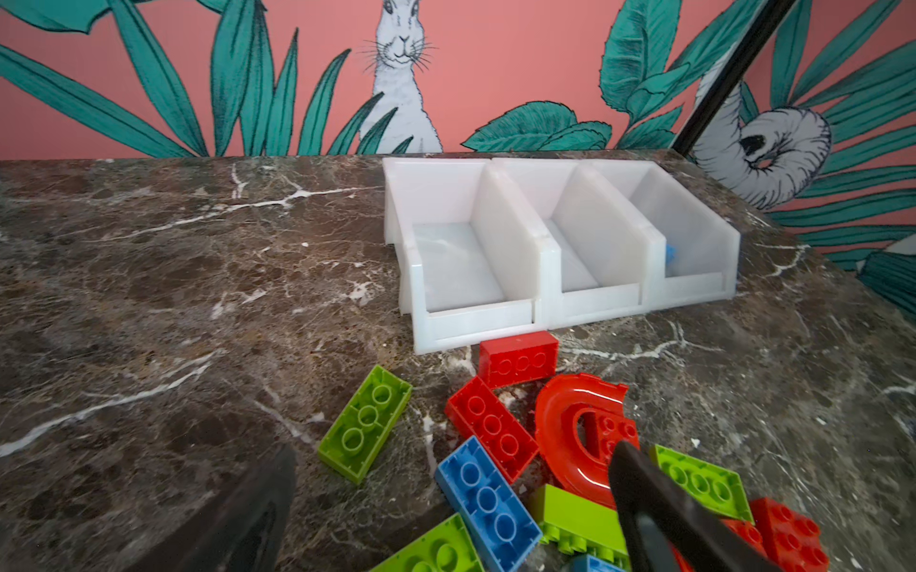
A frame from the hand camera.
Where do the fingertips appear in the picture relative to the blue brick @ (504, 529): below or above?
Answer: above
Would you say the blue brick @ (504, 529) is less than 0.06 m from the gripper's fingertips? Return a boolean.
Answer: false
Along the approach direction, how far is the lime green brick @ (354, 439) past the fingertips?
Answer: about 8 cm
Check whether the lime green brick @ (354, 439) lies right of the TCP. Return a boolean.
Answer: false
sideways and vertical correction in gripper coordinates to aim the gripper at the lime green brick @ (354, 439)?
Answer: left 6 cm, down 10 cm
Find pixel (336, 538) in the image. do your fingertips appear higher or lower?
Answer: higher
